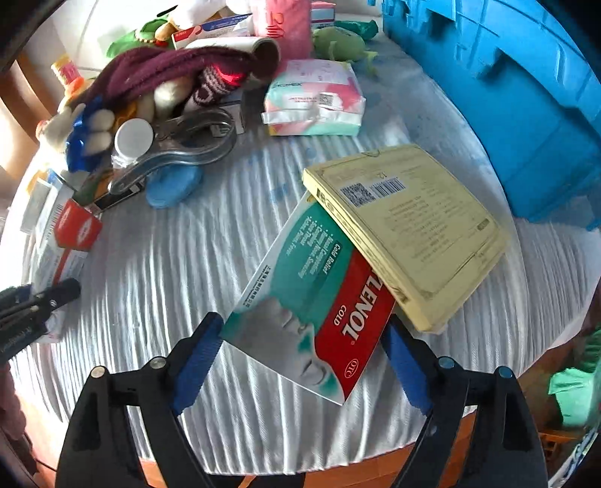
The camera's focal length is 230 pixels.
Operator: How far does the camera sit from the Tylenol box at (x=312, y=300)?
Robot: Depth: 11 centimetres.
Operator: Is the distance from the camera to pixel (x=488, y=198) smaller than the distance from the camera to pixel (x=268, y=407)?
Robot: No
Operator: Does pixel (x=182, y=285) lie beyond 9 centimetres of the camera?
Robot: Yes
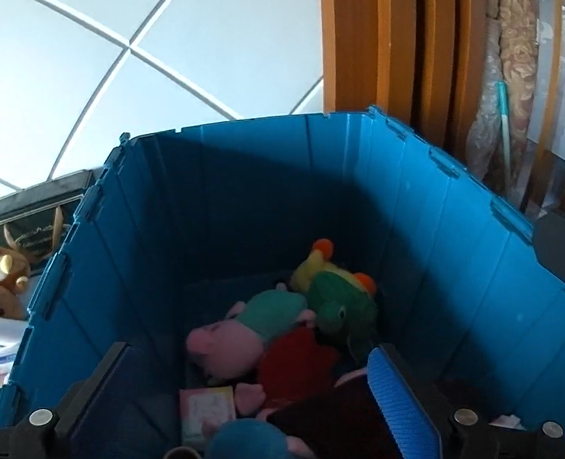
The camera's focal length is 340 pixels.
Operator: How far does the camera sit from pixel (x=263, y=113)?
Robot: Depth: 80 centimetres.
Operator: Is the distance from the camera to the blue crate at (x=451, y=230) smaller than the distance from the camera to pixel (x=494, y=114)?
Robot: Yes
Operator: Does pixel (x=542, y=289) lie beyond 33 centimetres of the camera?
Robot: No
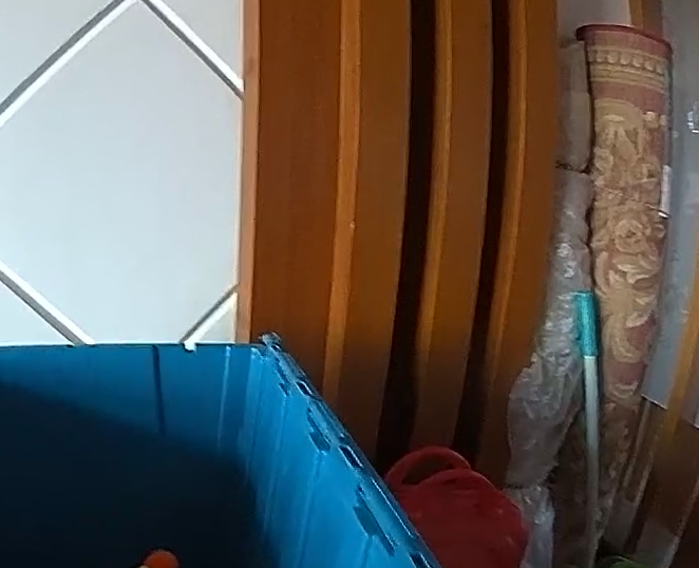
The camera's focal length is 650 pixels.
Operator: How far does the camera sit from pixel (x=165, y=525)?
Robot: Depth: 62 centimetres.
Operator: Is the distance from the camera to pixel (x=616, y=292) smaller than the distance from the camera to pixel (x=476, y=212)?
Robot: No
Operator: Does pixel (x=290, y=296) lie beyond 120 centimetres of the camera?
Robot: No
